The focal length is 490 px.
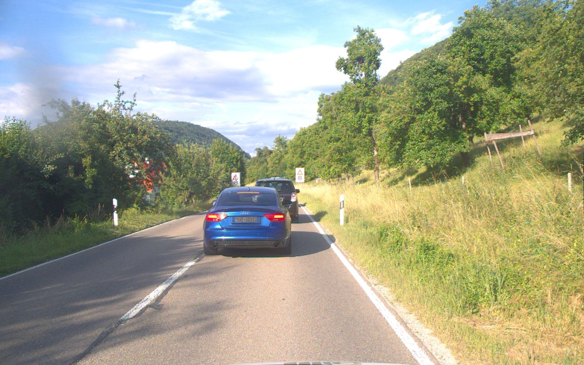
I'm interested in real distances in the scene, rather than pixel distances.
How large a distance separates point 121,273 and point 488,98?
859 inches

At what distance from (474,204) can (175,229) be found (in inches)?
376

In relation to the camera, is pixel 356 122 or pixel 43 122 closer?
pixel 43 122

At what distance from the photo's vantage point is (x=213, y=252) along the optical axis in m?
9.96

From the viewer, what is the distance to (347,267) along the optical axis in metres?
8.85

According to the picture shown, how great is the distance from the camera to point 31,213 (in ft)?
62.2

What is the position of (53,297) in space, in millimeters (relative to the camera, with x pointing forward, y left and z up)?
(6628, 3284, -1520)

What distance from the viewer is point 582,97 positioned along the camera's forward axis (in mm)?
12403

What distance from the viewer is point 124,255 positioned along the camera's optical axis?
34.5 feet

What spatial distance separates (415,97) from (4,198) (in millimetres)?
19337

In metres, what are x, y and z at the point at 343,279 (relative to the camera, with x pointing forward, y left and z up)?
(7.76, -0.74, -1.50)

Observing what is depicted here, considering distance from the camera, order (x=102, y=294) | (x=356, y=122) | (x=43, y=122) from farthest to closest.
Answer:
1. (x=356, y=122)
2. (x=43, y=122)
3. (x=102, y=294)

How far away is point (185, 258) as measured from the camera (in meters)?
9.77

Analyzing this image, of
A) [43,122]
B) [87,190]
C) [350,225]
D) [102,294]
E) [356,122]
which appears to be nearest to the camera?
[102,294]

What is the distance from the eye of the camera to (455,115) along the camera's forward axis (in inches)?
1100

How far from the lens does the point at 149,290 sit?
272 inches

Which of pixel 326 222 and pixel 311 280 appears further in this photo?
pixel 326 222

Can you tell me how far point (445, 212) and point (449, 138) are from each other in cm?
1462

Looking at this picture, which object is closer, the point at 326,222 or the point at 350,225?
the point at 350,225

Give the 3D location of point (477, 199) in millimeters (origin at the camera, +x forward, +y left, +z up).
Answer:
(12029, -4426, -474)

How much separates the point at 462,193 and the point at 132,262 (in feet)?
28.8

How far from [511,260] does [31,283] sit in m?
7.50

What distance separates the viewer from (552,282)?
6.31 m
